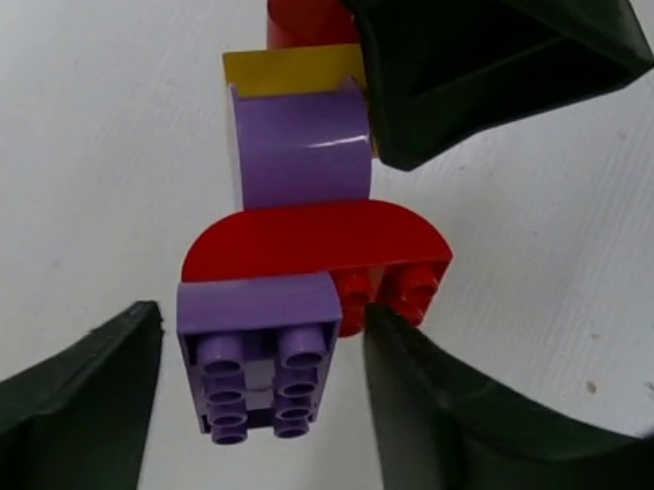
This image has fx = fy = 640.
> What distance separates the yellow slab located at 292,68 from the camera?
Its depth is about 0.169m.
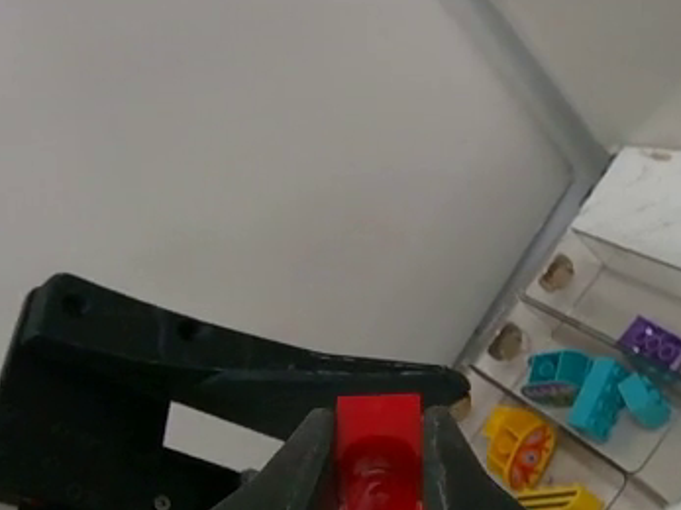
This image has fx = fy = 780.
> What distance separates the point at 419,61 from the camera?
Its depth is about 0.798m.
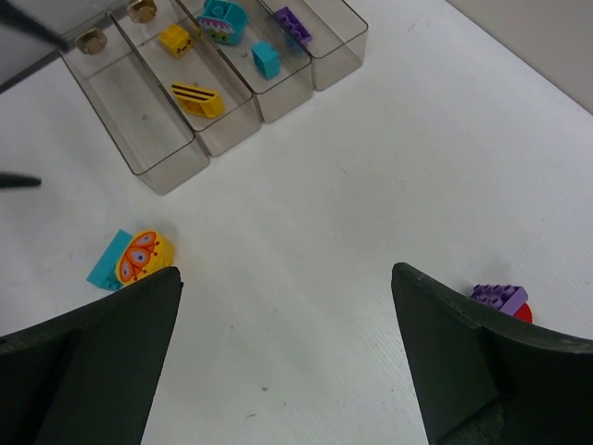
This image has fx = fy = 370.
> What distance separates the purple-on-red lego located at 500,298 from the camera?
Its depth is about 0.310m.
